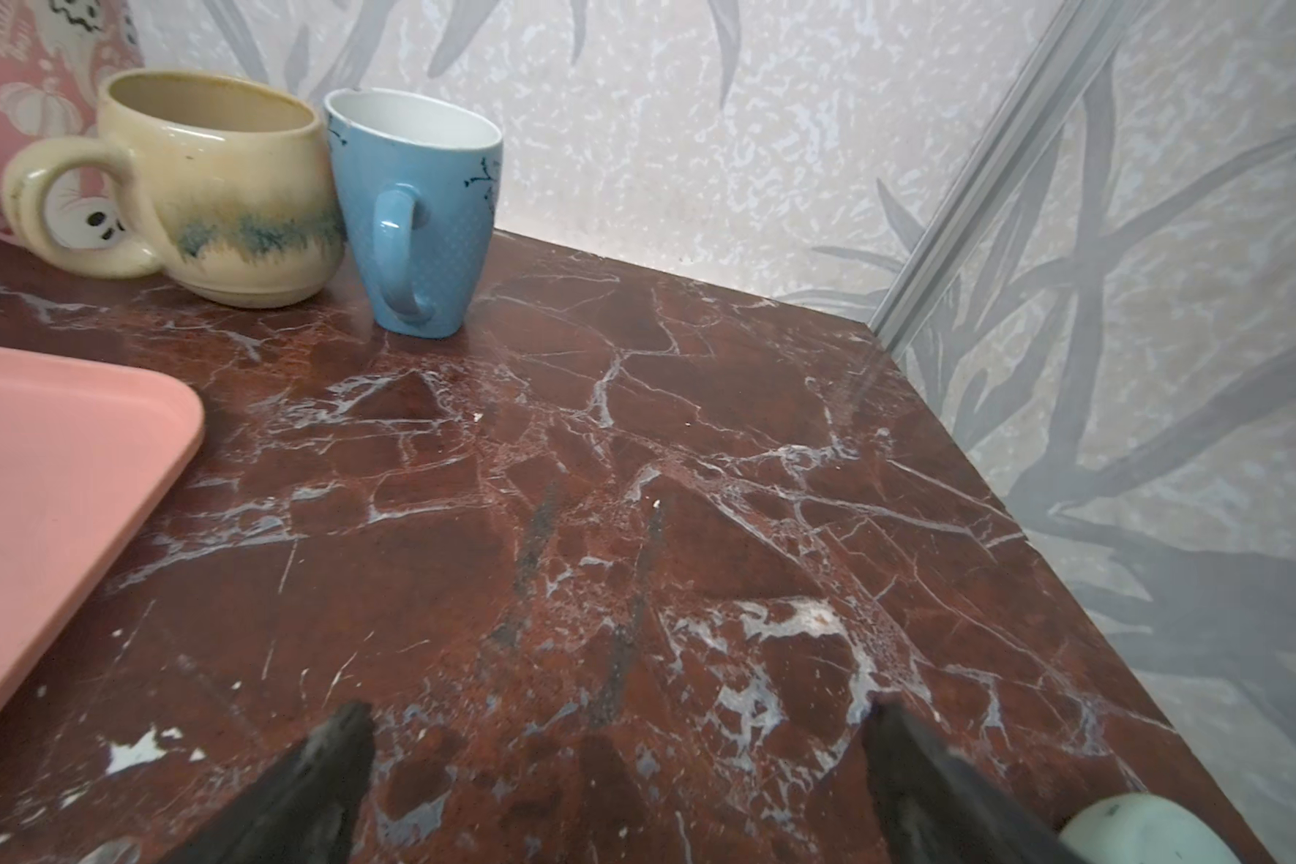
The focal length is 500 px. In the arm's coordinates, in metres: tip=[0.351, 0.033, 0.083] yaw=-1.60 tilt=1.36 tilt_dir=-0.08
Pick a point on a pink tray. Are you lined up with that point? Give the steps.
Pink tray: pixel (43, 470)
Spot straight below the gripper: (547, 848)
Offset right in the image ≈ -0.192 m
Offset up in the image ≈ 0.092 m
Image right, in the arm's axes = (cos(yaw), sin(yaw)) = (cos(-1.60), sin(-1.60)) = (-0.029, -1.000)
Image up, in the arm's axes = (-sin(yaw), cos(yaw)) = (1.000, -0.029)
Move = offset right × image right + offset up × image up = -0.192 × (-0.029, -1.000) + 0.092 × (1.000, -0.029) = (0.098, 0.189) m
New position = tip + move = (0.351, 0.033) + (0.098, 0.189) = (0.449, 0.222) m
Length of the move = √(0.098² + 0.189²) = 0.213 m
Lined up (within 0.02 m)? 0.213 ≥ 0.02, so no
